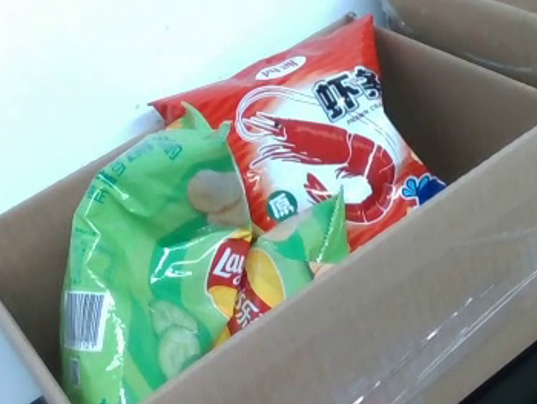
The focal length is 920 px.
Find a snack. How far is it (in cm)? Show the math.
Position in the image: (163, 234)
Edges: (69, 259), (239, 282)
Size in the image = √((239 − 69)² + (282 − 259)²) = 172 px
Physical size ≈ 9.5 cm
Distance from the camera = focal length × physical size ÷ size in the image = 920 × 9.5 ÷ 172 = 50.8 cm
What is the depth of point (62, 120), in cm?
58.0
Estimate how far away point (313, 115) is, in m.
0.578
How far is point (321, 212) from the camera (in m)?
0.544
